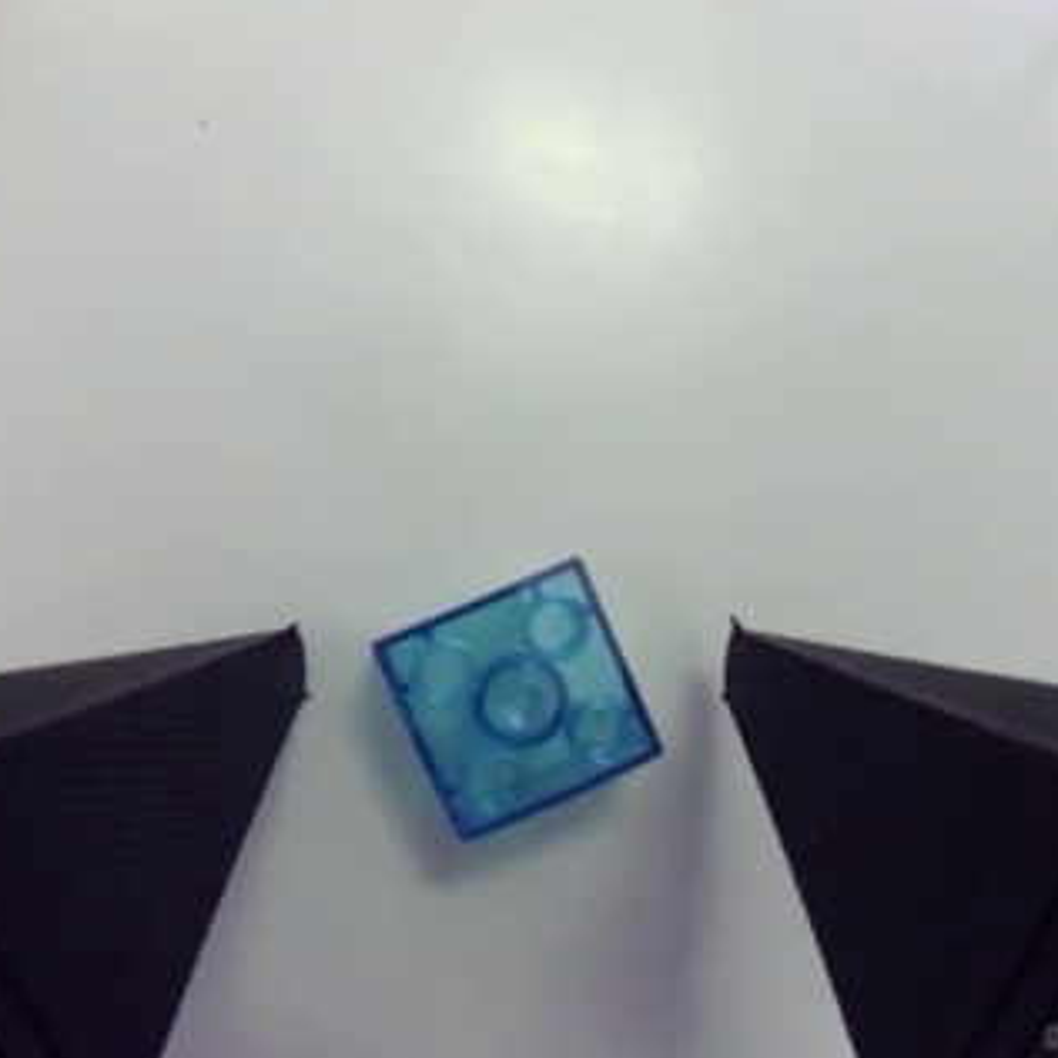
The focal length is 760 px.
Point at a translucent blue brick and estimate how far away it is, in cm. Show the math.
Pixel: (517, 701)
Endpoints: (415, 745), (621, 655)
Apparent span = √((621 − 415)² + (745 − 655)²) = 225 px
Real span ≈ 3.1 cm
Distance = focal length × real span / apparent span = 760 × 3.1 / 225 = 10.5 cm
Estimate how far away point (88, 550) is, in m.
0.115
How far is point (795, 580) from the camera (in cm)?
12.6
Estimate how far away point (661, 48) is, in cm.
14.8
